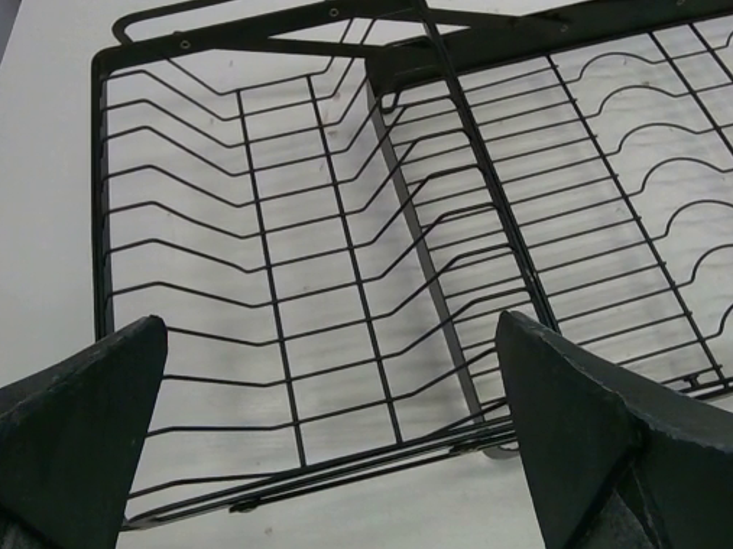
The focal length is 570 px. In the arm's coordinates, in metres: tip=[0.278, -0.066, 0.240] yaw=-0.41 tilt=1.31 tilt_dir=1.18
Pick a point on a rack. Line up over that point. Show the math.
Rack: at (343, 178)
Spot straight below the gripper: (371, 434)
Offset right in the picture ≈ -0.019 m
Offset up in the picture ≈ 0.187 m
Picture right, in the arm's axes = (cos(yaw), sin(yaw)) = (cos(-0.41), sin(-0.41)) = (0.917, -0.399)
Picture up, in the arm's axes = (-sin(yaw), cos(yaw)) = (0.399, 0.917)
Move = offset right · picture right + offset up · picture up = -0.019 · (0.917, -0.399) + 0.187 · (0.399, 0.917) = (0.057, 0.179) m
Target = tip + move = (0.278, -0.066) + (0.057, 0.179) = (0.335, 0.113) m
Length of the move = √(0.057² + 0.179²) = 0.188 m
Lined up to begin with (within 0.02 m)? 0.188 ≥ 0.02, so no
